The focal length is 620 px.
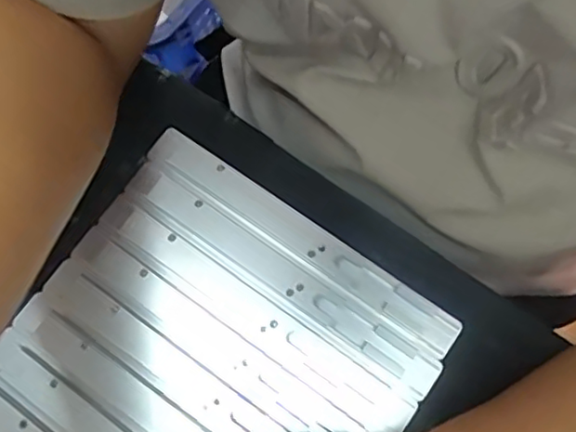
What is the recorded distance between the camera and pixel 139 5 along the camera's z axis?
33.9 centimetres

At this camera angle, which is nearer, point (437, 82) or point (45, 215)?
point (45, 215)

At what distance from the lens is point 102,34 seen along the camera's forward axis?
344 mm

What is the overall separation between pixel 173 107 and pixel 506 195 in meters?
0.21

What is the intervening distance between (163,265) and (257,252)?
55mm

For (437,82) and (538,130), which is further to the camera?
(437,82)

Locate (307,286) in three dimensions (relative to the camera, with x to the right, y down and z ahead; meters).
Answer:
(0.011, 0.041, 0.356)

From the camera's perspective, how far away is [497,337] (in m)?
0.43

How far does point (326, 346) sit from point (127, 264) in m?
0.12

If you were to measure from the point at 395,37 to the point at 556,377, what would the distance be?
7.33 inches

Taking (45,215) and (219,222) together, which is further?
(219,222)

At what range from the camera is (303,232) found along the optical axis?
36.5cm

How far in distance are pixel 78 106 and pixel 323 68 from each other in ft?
0.46

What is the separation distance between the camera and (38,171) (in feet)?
0.88

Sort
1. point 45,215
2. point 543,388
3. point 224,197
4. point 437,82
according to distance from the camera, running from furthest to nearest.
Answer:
point 224,197
point 437,82
point 543,388
point 45,215

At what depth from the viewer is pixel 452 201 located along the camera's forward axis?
1.205 ft

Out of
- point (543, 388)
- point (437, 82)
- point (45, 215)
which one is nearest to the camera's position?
point (45, 215)

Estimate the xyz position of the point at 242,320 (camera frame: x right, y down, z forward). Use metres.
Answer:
(-0.026, 0.060, 0.352)

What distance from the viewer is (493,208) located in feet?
1.17

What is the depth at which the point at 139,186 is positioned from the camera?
0.39 meters

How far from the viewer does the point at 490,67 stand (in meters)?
0.32

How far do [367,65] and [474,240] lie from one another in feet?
0.41

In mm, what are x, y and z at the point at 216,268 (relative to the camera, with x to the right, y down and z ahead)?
(-42, 30, 362)
